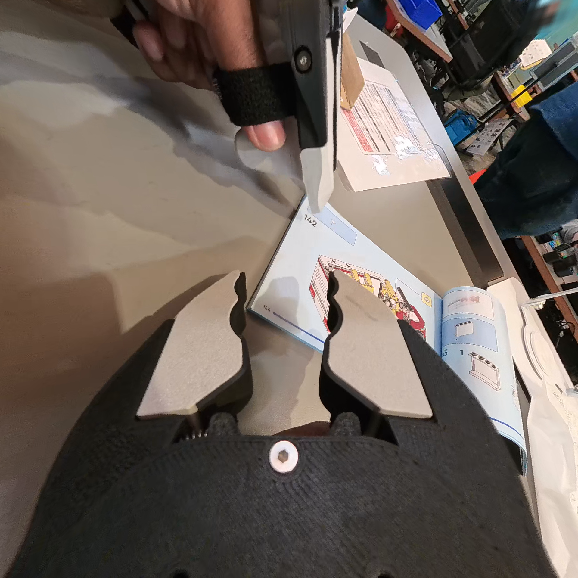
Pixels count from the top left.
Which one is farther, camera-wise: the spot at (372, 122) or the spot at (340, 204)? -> the spot at (372, 122)
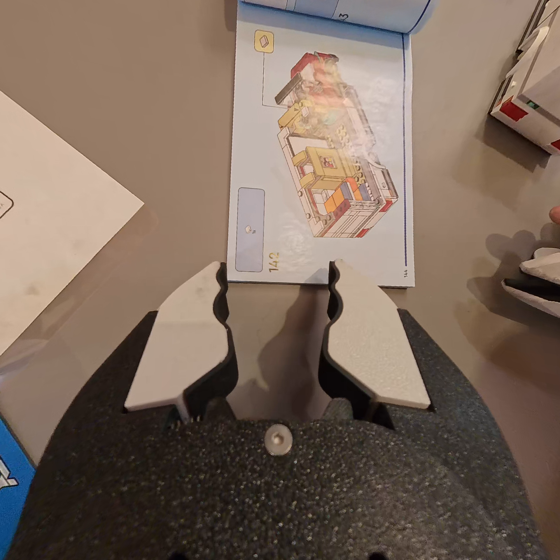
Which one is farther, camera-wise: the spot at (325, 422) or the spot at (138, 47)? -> the spot at (138, 47)
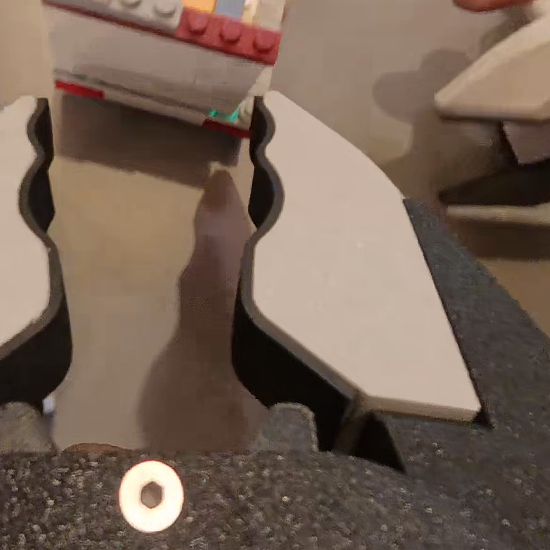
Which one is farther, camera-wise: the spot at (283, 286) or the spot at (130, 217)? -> the spot at (130, 217)
